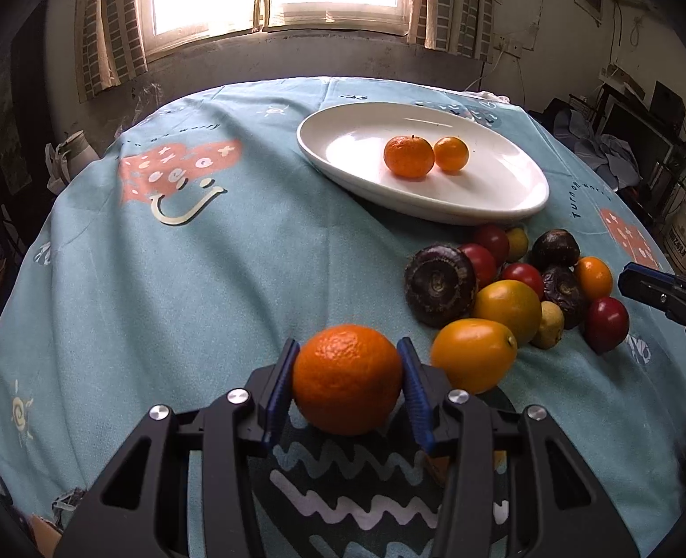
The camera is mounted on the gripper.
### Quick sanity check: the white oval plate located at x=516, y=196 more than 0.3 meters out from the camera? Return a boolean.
False

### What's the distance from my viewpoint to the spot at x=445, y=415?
0.070 meters

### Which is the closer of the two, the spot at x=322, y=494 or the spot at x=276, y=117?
The spot at x=322, y=494

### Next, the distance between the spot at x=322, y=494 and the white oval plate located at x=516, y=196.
0.280 meters

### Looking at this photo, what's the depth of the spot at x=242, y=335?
0.135 meters

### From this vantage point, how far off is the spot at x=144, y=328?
0.127 meters

